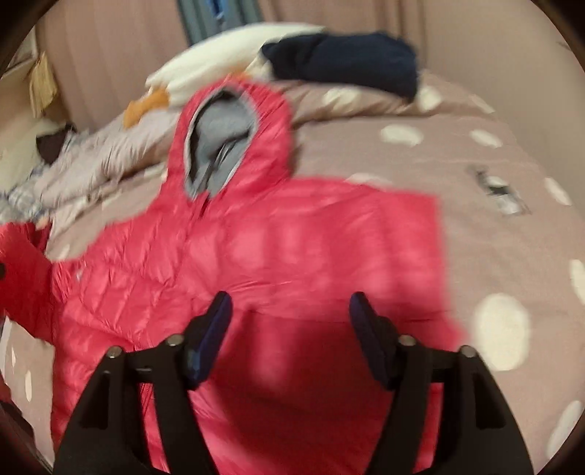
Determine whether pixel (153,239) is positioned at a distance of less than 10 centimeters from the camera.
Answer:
no
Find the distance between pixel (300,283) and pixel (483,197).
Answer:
24.1 centimeters
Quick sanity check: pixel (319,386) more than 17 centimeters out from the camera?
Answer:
no
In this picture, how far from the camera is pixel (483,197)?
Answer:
19.2 centimeters
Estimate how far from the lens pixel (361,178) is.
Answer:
24.6 centimeters
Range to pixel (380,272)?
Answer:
12.8 centimeters
